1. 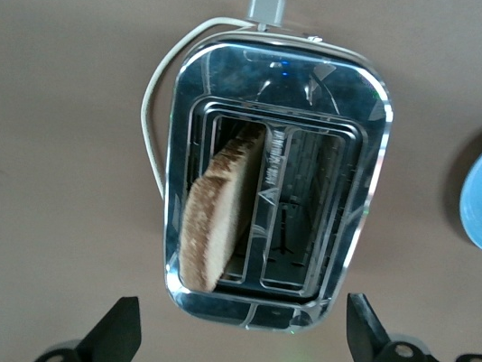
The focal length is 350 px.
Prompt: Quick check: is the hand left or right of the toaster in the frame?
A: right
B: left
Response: B

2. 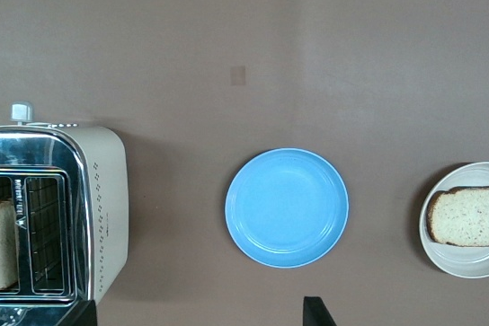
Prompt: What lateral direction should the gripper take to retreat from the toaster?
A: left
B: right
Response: B

